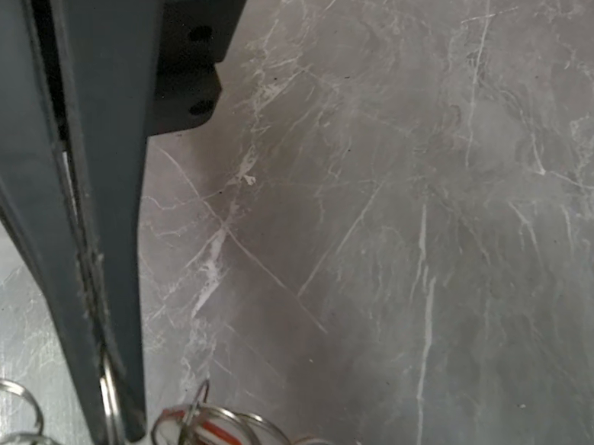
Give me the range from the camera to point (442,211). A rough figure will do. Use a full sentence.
Relative to the camera, point (442,211) sits at a depth of 0.31 m.
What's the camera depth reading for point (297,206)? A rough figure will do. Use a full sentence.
The z-distance from the camera to point (297,206) is 0.30 m.
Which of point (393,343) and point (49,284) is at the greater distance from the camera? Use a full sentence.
Of point (393,343) and point (49,284), the one farther from the camera is point (393,343).
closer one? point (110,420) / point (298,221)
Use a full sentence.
Of point (110,420) and point (298,221), the shallower in depth is point (110,420).
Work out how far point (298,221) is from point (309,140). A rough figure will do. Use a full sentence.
The 3D distance between point (298,221) and point (309,140) comes to 0.06 m.
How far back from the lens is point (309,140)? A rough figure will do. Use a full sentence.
In camera coordinates, point (309,140) has a depth of 0.33 m.
